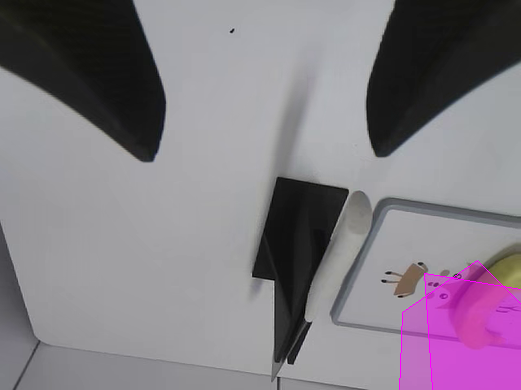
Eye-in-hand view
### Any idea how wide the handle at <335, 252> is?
The width across the handle at <335, 252> works out to 21 millimetres.

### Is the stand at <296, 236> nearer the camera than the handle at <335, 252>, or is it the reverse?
Comparing the stand at <296, 236> and the handle at <335, 252>, the smaller distance from the camera belongs to the handle.

